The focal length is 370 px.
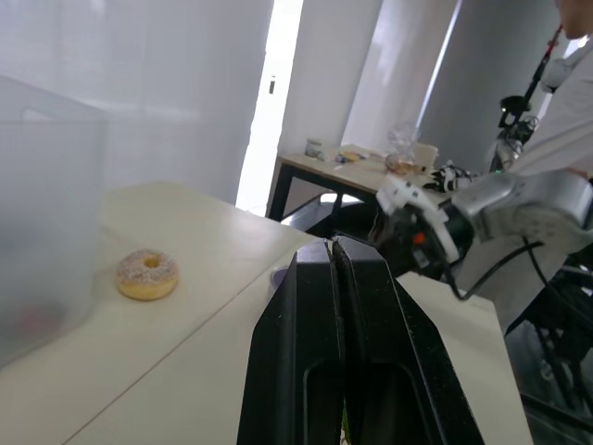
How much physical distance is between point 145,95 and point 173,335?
69.5 centimetres

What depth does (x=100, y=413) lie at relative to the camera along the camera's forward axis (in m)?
0.306

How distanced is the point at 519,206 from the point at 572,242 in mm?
61

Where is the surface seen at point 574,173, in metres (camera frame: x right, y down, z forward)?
(0.286, -0.052, 0.371)

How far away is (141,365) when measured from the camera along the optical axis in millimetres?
362

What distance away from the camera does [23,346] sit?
33.5cm

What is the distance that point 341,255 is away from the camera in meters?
0.080

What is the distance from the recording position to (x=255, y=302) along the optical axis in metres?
0.508

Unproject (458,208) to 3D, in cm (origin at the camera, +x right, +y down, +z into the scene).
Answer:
(17.8, -1.8, 40.2)

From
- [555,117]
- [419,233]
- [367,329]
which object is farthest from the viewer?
[555,117]

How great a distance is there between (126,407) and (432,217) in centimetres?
34.0

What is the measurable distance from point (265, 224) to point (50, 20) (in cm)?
54.3

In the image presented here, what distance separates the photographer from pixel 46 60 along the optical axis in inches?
26.28

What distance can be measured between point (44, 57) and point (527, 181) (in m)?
0.805

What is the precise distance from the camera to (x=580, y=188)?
35.8cm

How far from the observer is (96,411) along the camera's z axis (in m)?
0.307

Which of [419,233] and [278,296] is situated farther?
[419,233]

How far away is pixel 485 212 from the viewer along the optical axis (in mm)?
394

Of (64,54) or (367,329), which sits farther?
(64,54)

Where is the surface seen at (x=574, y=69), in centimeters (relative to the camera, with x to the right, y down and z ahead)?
(70.7, -39.4, 91.5)

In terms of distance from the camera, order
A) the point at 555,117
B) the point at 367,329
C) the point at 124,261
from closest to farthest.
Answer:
1. the point at 367,329
2. the point at 124,261
3. the point at 555,117

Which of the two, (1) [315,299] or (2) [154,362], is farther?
(2) [154,362]

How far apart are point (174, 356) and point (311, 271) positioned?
1.190ft
